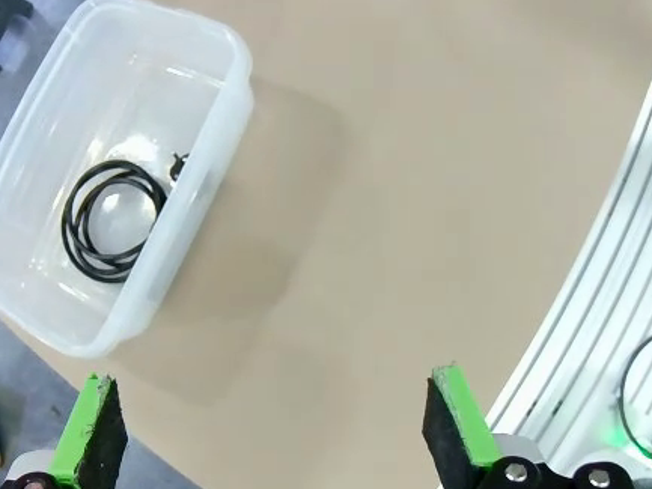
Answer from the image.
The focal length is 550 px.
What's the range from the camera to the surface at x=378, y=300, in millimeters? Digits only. 524
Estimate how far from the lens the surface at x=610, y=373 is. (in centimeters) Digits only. 61.6
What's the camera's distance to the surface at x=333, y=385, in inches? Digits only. 20.4
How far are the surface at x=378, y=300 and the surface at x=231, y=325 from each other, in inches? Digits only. 5.9
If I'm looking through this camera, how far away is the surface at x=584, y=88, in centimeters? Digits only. 52.4
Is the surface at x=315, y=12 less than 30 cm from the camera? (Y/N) N.
